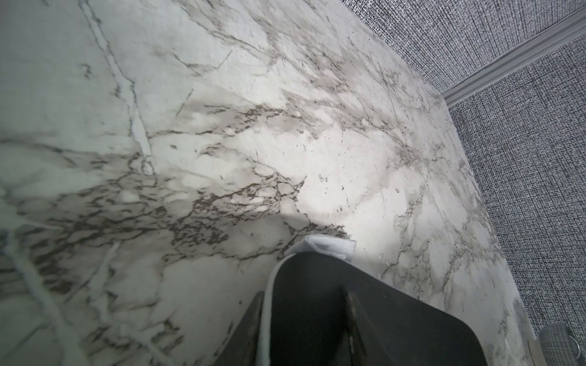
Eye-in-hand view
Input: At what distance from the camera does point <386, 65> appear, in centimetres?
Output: Roughly 35.1 cm from the viewpoint.
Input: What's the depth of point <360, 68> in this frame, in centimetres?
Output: 27.6 cm from the camera.
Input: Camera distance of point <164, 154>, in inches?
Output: 3.8 in from the camera.
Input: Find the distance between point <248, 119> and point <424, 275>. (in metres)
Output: Somewhere around 0.229 m.
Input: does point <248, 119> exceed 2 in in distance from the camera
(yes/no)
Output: yes
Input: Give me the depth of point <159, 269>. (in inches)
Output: Point <159, 269> sits about 3.3 in away.
